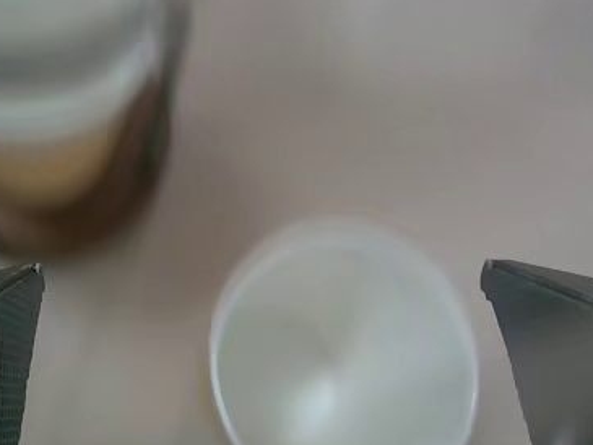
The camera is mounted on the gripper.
Input: Please tell me the depth of the holder near (59, 229) as seen from the camera.
Output: 239 millimeters
Input: From the surface at (127, 189), how far is the loose cup near (345, 364)?
Output: 111 millimeters
Input: How far do you reckon the surface at (109, 194) is from the holder near (59, 229)?
Output: 25 millimeters
Input: At what distance from the camera does the surface at (127, 189) appear?
Output: 253 millimeters
Input: What's the distance to the loose cup near (345, 364) from the camera position?
Output: 257 millimeters
Input: How far from the camera would you say the surface at (103, 366) is?
Output: 231 millimeters
Input: I want to know how far the surface at (580, 332) is from the camera.
Output: 83 millimeters
